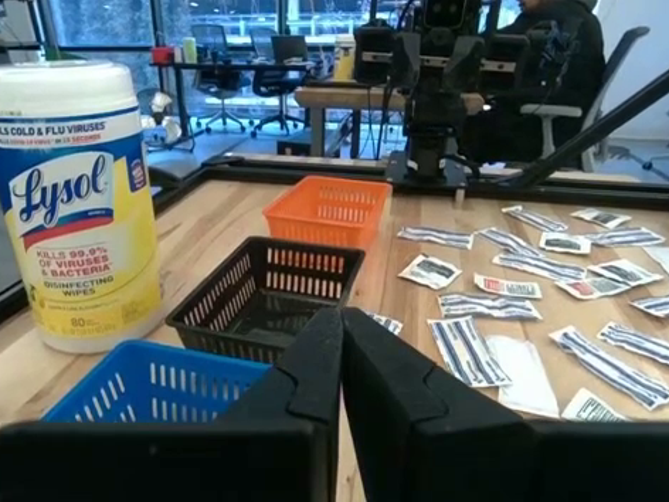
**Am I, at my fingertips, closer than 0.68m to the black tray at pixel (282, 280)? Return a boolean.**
True

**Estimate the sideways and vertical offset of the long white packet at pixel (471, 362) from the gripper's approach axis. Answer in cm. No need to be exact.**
right by 13 / down by 15

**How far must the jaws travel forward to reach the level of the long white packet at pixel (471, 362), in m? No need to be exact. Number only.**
0.22

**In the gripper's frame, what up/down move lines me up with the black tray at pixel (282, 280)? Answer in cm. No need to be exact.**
down by 13

